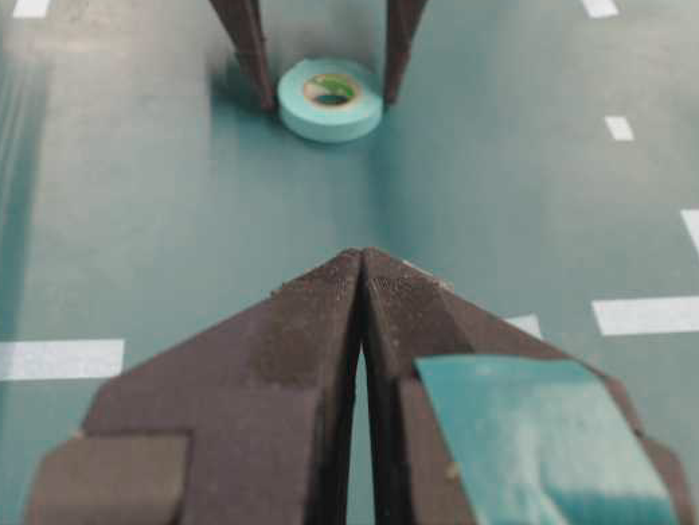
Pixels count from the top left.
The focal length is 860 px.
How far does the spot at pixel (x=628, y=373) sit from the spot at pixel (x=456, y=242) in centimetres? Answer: 9.0cm.
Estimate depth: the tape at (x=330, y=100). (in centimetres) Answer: 42.8cm.
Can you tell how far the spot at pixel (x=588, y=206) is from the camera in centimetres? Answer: 39.6cm.
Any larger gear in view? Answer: No.
